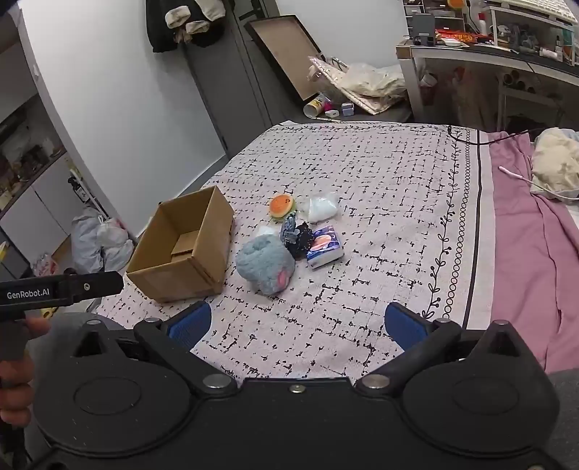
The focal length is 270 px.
> Set down on a tray, which would leave less free space on it, the brown cardboard box at [173, 243] or the fluffy blue plush?
the brown cardboard box
> Suppose the fluffy blue plush exactly fills one box and the brown cardboard box at [173, 243] exactly fills another. Which box holds the fluffy blue plush, the smaller box or the bigger box?
the smaller box
